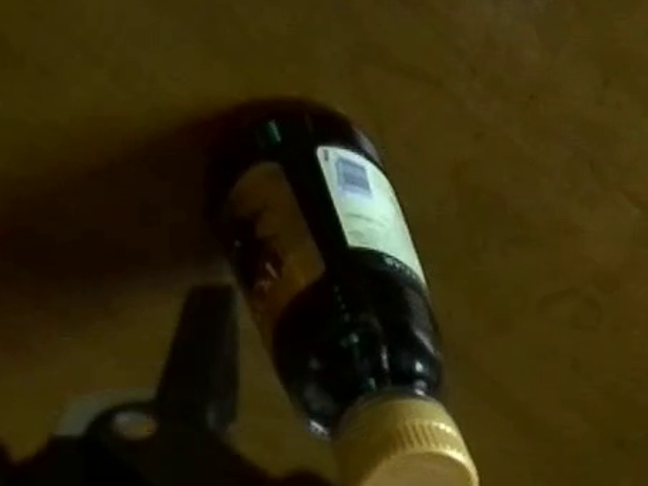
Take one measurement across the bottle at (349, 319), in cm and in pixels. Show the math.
True size ~ 5.2 cm
Endpoints: (270, 353), (425, 287)
Apparent size = sqrt((425 - 270)**2 + (353 - 287)**2) = 168 px
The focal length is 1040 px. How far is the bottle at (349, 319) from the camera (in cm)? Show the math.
Depth = focal length * true size / apparent size = 1040 * 5.2 / 168 = 32.2 cm
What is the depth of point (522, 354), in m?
0.517
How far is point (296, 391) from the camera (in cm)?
30.6
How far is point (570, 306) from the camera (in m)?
0.509
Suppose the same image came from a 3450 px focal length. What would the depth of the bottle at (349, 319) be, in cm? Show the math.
Depth = focal length * true size / apparent size = 3450 * 5.2 / 168 = 106.8 cm
